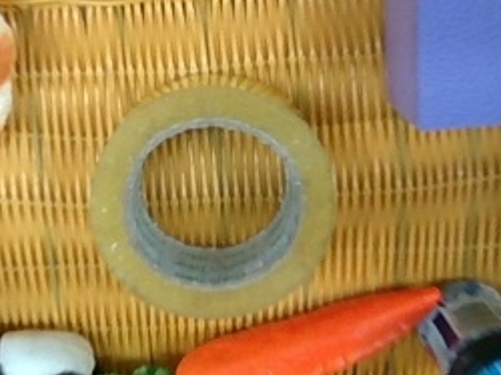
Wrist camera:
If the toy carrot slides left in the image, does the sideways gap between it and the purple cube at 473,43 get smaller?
no

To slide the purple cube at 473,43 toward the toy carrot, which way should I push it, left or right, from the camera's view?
left

